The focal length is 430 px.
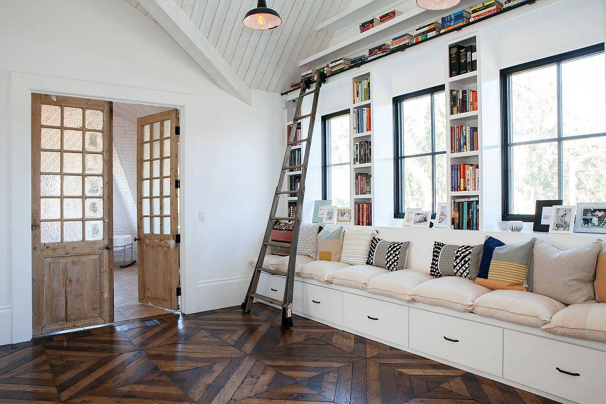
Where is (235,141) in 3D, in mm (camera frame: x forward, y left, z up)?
(5230, 830, 749)

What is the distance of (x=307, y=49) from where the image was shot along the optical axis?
5348 mm

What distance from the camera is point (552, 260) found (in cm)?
286

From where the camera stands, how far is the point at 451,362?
3.09m

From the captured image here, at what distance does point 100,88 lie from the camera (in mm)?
4273

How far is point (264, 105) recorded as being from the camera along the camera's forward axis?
217 inches

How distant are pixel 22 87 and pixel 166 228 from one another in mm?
1961

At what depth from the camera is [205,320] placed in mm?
4504

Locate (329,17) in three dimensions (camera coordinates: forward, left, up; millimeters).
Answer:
(5070, -316, 2202)

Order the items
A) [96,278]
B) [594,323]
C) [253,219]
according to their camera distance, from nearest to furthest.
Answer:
[594,323], [96,278], [253,219]

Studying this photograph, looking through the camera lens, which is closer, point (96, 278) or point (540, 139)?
point (540, 139)

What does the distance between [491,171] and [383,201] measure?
1219 mm

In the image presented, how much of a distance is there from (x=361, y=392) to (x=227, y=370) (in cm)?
101

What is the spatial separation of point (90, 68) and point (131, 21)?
0.69 meters

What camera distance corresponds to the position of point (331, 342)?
12.2 ft

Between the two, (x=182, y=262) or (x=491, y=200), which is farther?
(x=182, y=262)

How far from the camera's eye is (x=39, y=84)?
3949mm

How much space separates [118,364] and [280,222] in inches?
103

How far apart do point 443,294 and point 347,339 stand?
107 cm

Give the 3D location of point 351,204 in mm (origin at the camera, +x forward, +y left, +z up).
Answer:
(4762, -546, -25)

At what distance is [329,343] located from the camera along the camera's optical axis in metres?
3.67

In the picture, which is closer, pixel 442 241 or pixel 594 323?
pixel 594 323

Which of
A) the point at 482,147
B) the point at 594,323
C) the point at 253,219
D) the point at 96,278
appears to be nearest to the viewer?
the point at 594,323
